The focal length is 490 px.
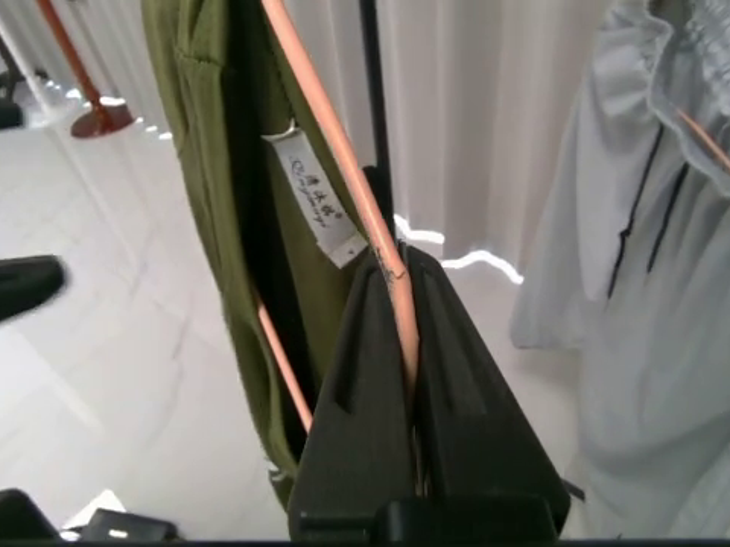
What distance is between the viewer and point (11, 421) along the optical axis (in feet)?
4.511

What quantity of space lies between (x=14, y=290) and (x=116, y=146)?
2.707 meters

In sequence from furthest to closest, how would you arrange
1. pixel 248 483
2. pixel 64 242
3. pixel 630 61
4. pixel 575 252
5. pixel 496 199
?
pixel 64 242 → pixel 496 199 → pixel 248 483 → pixel 575 252 → pixel 630 61

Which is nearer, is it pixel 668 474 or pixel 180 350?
pixel 668 474

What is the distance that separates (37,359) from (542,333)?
1527 mm

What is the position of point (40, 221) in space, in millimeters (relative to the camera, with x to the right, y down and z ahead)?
(-1451, -235, 2138)

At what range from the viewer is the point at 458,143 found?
4.608 ft

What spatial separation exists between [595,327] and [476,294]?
91.3 centimetres

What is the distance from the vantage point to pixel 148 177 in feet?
7.398

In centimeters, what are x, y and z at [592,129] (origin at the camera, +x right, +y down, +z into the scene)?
(28.1, -17.7, 60.4)

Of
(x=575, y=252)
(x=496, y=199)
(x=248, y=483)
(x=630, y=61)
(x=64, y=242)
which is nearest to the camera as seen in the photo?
(x=630, y=61)

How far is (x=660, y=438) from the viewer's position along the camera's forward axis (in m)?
0.493

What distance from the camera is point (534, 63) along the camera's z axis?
1.159 m

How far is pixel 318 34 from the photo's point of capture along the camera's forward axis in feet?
4.822

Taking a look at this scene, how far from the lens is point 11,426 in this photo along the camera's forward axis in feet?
4.469

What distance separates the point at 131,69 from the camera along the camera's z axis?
2425 mm

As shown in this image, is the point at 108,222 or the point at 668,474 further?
the point at 108,222

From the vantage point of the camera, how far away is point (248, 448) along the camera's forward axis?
125.7 centimetres

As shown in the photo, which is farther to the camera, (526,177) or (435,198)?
(435,198)

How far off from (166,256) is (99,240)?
0.357 meters

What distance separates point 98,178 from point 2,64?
2050 millimetres

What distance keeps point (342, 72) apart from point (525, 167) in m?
0.625

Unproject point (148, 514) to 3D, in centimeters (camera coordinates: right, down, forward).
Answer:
(-51.8, 57.7, 114.8)
